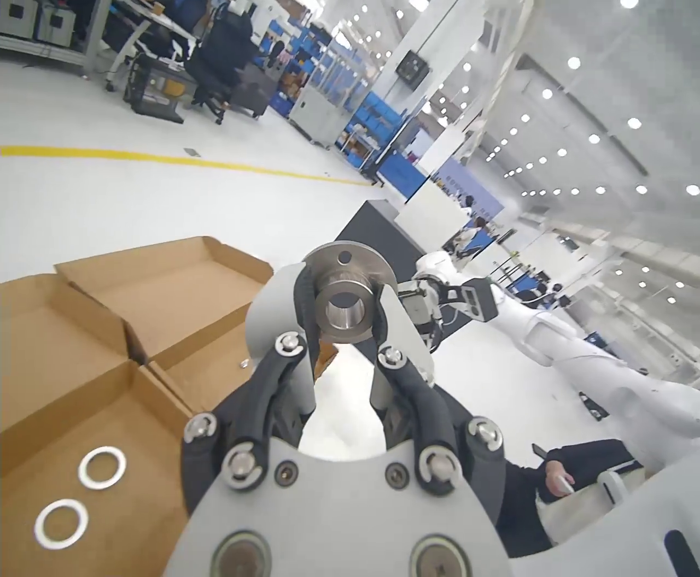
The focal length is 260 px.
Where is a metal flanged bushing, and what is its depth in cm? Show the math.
Location: (348, 273)
Edge pixels: (344, 241), (364, 339)
Size in the image = sqrt((364 - 344)^2 + (339 - 241)^2) = 100 px
Physical size ≈ 5.2 cm
Distance from the camera = focal length * physical size / size in the image = 260 * 5.2 / 100 = 13.5 cm
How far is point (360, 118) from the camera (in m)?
5.63
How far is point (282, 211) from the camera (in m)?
2.73
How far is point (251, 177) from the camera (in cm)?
277.1
